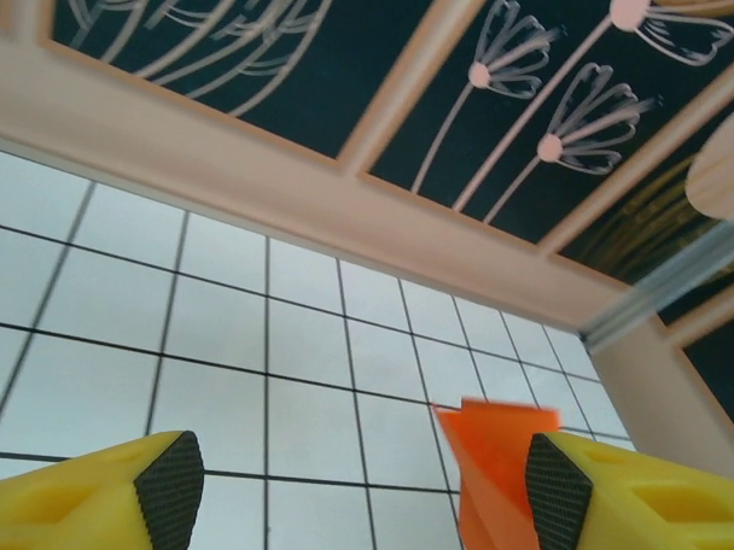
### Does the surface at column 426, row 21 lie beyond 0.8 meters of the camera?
nope

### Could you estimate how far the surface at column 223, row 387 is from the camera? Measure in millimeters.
431

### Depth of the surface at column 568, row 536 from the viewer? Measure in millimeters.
77

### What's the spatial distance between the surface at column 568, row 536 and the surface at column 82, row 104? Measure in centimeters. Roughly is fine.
57

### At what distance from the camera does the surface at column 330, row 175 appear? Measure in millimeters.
594

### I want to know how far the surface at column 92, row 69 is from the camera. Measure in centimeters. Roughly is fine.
46

